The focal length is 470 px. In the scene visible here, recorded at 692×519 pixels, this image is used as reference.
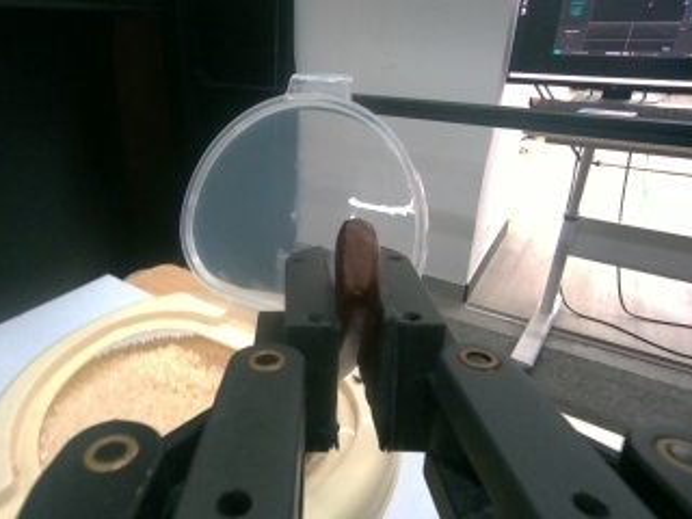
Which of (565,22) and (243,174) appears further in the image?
(565,22)

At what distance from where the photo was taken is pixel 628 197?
2063 mm

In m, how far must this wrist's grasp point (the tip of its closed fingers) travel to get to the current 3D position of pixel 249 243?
0.189

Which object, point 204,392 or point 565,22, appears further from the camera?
point 565,22

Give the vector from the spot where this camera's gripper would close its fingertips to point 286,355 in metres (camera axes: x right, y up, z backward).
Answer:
(-0.007, -0.008, 0.041)

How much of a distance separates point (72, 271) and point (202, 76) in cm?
71.7

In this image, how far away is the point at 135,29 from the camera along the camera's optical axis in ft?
4.297

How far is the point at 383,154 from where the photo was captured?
24.9 centimetres

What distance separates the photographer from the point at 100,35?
1.228m

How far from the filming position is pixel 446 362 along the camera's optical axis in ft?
0.240

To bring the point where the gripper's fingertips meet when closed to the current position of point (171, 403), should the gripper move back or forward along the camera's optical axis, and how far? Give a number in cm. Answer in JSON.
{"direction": "forward", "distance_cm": 13.2}

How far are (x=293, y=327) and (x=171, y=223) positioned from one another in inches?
65.55

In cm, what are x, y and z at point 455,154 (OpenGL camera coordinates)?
(40.7, 39.6, -181.8)

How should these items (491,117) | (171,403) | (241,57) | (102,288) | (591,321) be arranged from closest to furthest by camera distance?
(171,403) → (102,288) → (491,117) → (241,57) → (591,321)

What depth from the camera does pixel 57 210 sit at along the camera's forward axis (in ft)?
4.063

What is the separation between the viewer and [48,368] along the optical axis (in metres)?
0.233

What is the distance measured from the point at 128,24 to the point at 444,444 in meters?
1.543

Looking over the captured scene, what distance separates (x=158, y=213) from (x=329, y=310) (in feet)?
5.325

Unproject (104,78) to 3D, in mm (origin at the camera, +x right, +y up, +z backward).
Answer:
(-686, 515, -1274)

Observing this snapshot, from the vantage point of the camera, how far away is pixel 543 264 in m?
2.405

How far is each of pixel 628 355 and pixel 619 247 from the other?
398mm

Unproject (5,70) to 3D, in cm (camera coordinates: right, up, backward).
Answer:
(-80.8, 45.0, -103.6)

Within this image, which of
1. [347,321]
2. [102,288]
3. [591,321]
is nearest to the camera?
[347,321]

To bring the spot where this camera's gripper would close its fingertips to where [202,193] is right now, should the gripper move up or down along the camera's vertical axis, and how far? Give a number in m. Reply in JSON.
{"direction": "up", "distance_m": 0.050}

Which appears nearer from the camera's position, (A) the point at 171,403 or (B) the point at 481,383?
(B) the point at 481,383

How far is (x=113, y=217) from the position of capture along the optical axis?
4.615 feet

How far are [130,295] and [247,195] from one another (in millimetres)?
368
